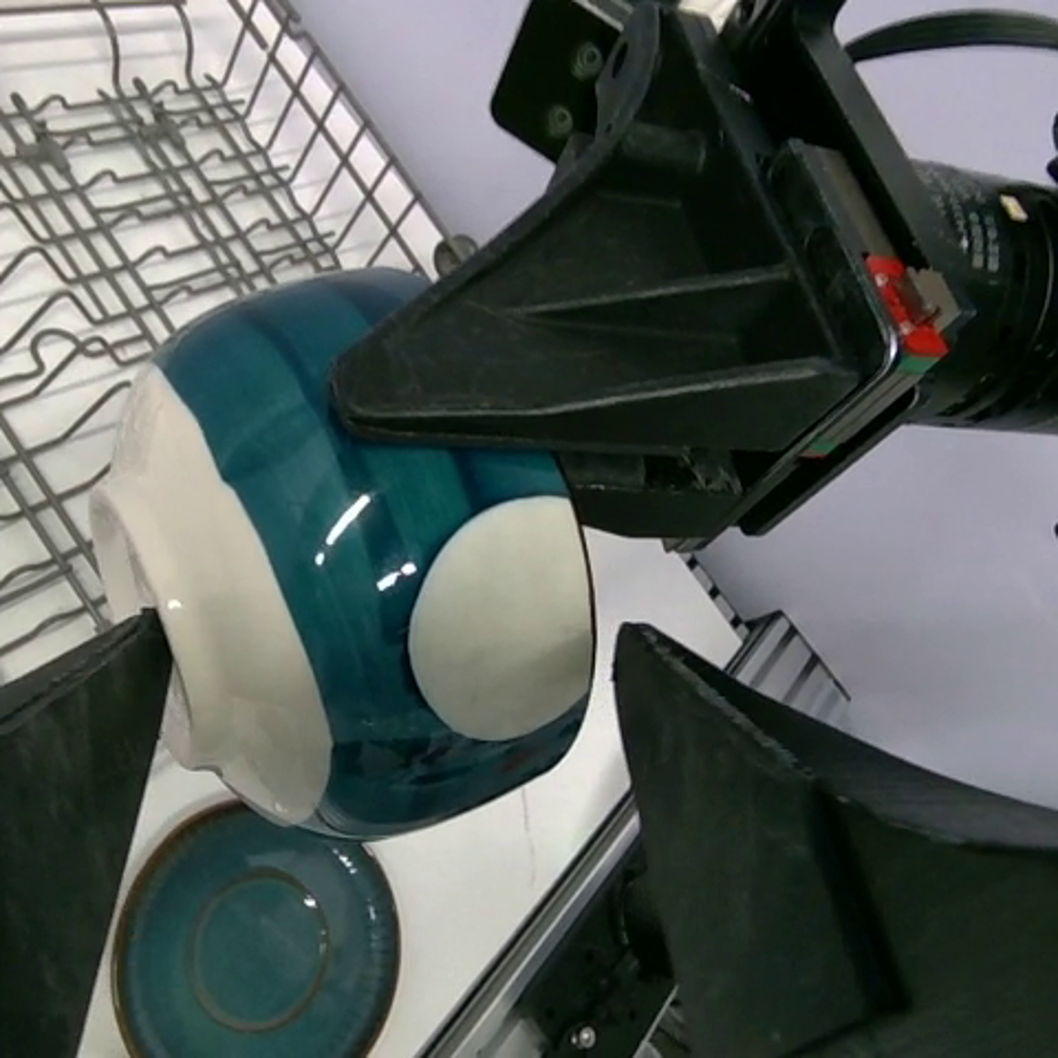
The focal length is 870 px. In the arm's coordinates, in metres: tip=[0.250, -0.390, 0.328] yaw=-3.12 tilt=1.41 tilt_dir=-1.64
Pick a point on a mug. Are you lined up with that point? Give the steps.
Mug: pixel (375, 607)
Going straight down, the gripper lands at: (390, 637)
Error right in the image ≈ -0.011 m
Error up in the image ≈ -0.005 m (measured parallel to the ground, though from here the point appears above the landing spot)
Image right, in the arm's axes = (cos(yaw), sin(yaw)) = (cos(-3.12), sin(-3.12)) = (-1.000, -0.022)
Image up, in the arm's axes = (-sin(yaw), cos(yaw)) = (0.022, -1.000)
Move = error right × image right + error up × image up = -0.011 × (-1.000, -0.022) + (-0.005) × (0.022, -1.000) = (0.011, 0.005) m
Target = tip + move = (0.250, -0.390) + (0.011, 0.005) = (0.261, -0.385) m
Distance to move = √(0.011² + 0.005²) = 0.012 m
Lined up (within 0.02 m)? 0.012 < 0.02, so yes
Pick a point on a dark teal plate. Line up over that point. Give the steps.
Dark teal plate: pixel (258, 926)
Going straight down, the gripper lands at: (390, 637)
Error right in the image ≈ 0.094 m (measured parallel to the ground, though from here the point appears left of the landing spot)
Error up in the image ≈ -0.023 m
Image right, in the arm's axes = (cos(yaw), sin(yaw)) = (cos(-3.12), sin(-3.12)) = (-1.000, -0.022)
Image up, in the arm's axes = (-sin(yaw), cos(yaw)) = (0.022, -1.000)
Move = error right × image right + error up × image up = 0.094 × (-1.000, -0.022) + (-0.023) × (0.022, -1.000) = (-0.095, 0.021) m
Target = tip + move = (0.250, -0.390) + (-0.095, 0.021) = (0.155, -0.369) m
Distance to move = √((-0.095)² + 0.021²) = 0.097 m
Lined up before the move (within 0.02 m)? 0.097 ≥ 0.02, so no
